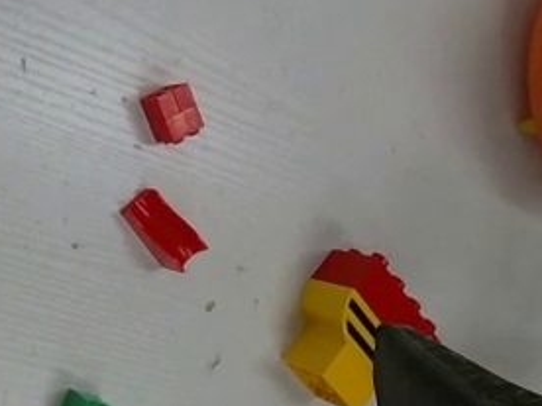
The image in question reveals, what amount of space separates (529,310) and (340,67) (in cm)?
19.9

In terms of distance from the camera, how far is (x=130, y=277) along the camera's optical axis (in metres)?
0.32

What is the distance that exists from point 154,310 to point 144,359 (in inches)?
0.85

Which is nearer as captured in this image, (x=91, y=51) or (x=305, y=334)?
(x=91, y=51)

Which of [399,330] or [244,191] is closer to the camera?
[399,330]

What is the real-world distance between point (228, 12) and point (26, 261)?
0.453 ft

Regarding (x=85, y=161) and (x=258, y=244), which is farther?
(x=258, y=244)

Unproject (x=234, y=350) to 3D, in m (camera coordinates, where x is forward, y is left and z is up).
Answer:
(0.352, 0.017, -0.068)

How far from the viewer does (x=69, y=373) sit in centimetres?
30.4

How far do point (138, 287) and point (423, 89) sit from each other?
0.18 metres

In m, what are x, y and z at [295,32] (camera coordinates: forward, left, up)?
(0.360, -0.010, 0.077)

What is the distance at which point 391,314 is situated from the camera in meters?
0.36

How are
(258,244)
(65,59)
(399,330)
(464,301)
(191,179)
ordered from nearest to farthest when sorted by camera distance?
(399,330) < (65,59) < (191,179) < (258,244) < (464,301)

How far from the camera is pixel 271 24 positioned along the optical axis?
0.35m

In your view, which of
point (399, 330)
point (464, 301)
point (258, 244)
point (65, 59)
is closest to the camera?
point (399, 330)

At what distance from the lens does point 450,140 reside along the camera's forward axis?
422 mm

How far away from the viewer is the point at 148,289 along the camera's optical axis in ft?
1.06

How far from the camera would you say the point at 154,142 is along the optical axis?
32.1 cm

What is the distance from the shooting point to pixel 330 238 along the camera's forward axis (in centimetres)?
38.0

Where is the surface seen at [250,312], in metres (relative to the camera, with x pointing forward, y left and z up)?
(0.355, 0.010, -0.051)

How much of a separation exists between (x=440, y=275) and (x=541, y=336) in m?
0.10

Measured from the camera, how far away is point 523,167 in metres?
0.46

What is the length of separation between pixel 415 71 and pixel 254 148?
0.343ft
